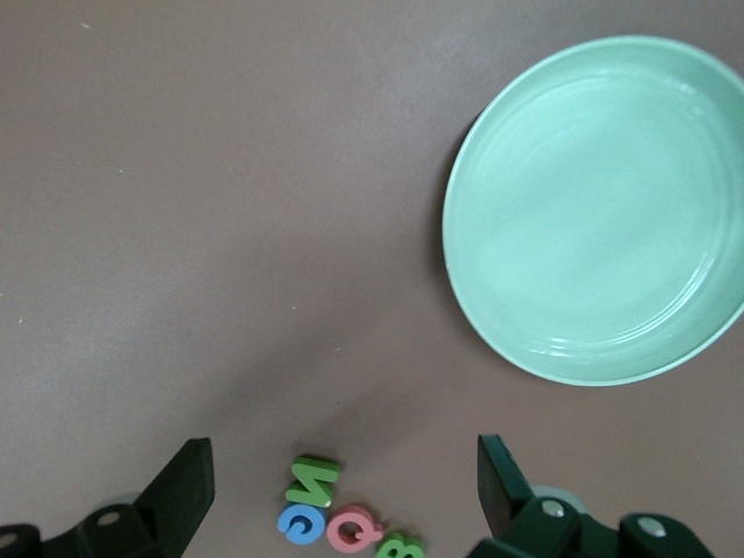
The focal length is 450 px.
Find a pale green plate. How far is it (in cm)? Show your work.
Pixel: (599, 210)
Opposite edges: (592, 41), (592, 386)
Size in pixels = 386 - 41 = 345 px
Real size ~ 19.7 cm
Distance = focal length * real size / size in pixels = 450 * 19.7 / 345 = 25.7 cm
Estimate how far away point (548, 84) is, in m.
0.255
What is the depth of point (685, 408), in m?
0.307
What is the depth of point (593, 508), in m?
0.320
